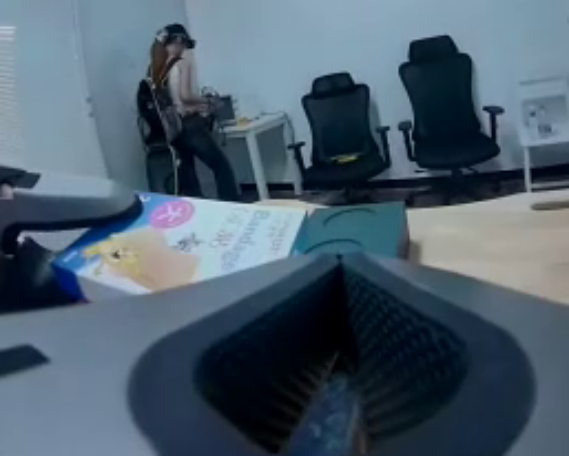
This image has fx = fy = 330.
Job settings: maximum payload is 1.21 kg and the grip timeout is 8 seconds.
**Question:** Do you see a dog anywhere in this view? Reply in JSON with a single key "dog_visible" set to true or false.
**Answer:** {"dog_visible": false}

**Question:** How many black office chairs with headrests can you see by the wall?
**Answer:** There are two black office chairs with headrests.

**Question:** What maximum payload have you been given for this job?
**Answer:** The maximum payload is 1.21 kg.

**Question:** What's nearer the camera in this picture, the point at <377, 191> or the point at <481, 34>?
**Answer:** The point at <481, 34>.

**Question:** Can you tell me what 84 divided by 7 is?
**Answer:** It is 12.

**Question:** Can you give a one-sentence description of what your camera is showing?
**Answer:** A light-coloured box with printed lettering and a dark green object sit on a wooden table in front of a gripper, with office chairs and a standing person in the room behind.

